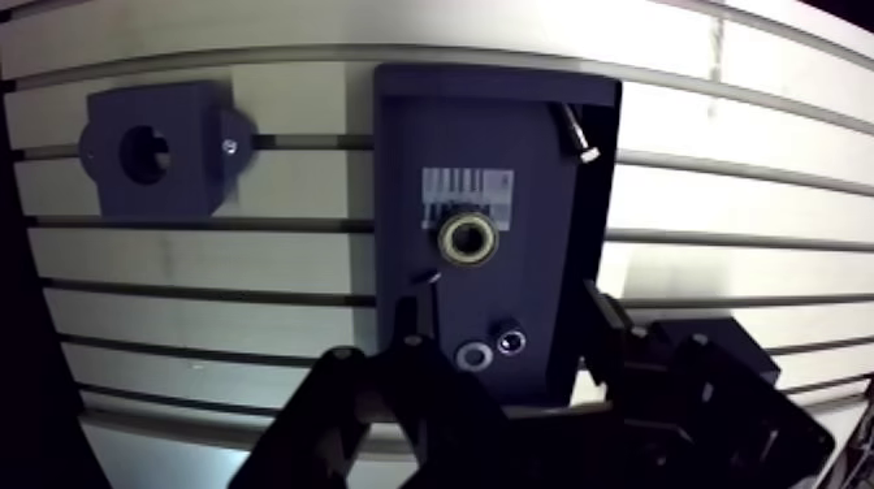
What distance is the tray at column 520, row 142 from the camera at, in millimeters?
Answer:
265 mm
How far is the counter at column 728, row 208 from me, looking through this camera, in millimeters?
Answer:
288 mm
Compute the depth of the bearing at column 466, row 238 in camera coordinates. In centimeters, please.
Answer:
28.3 cm
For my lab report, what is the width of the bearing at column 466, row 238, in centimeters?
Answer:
3.4 cm
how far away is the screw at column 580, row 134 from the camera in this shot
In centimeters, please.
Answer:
25.1 cm
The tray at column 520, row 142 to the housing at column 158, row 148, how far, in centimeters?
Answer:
21.2 cm
